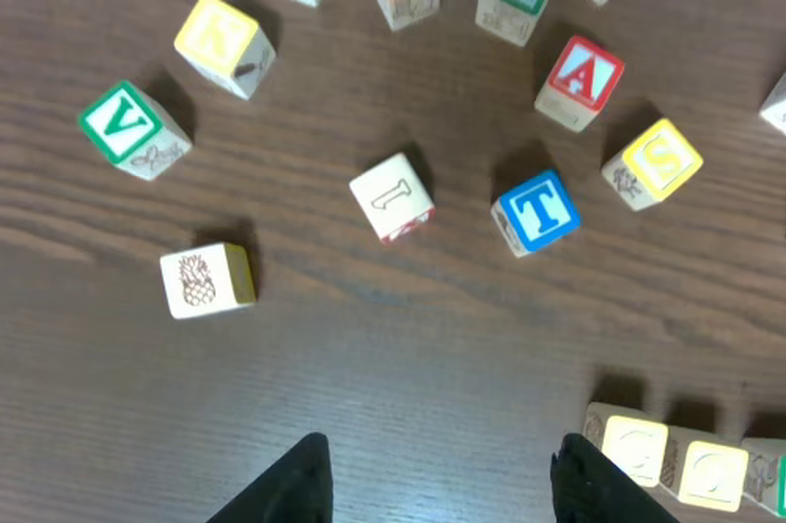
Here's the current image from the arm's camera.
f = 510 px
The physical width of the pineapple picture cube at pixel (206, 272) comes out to 4 cm.
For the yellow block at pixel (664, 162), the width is 3 cm.
